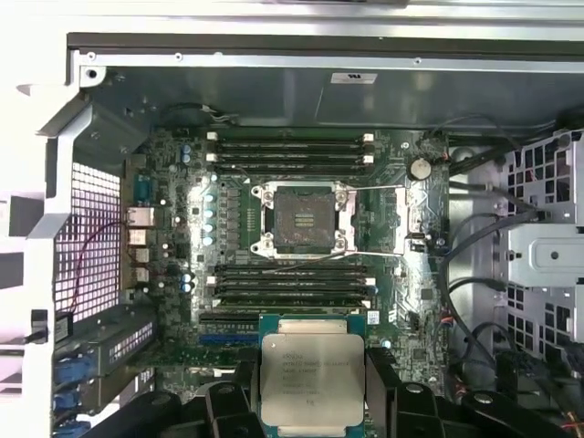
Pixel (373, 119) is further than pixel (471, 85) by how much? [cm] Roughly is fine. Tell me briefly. Pixel (373, 119) is more remote from the camera than pixel (471, 85) by 8 centimetres.
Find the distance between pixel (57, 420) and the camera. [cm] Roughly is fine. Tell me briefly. Pixel (57, 420) is at a depth of 23 centimetres.
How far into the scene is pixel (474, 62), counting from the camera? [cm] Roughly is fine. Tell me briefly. Pixel (474, 62) has a depth from the camera of 21 centimetres.
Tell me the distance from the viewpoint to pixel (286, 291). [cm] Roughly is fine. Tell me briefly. In camera coordinates, pixel (286, 291) has a depth of 35 centimetres.
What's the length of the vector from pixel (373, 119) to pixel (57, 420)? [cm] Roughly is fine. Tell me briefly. The distance from pixel (373, 119) to pixel (57, 420) is 34 centimetres.
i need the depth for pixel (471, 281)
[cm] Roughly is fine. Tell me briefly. The camera sees pixel (471, 281) at a depth of 36 centimetres.
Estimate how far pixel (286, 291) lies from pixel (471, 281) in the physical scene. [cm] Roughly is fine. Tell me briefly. Measured point to point, pixel (471, 281) and pixel (286, 291) are 18 centimetres apart.
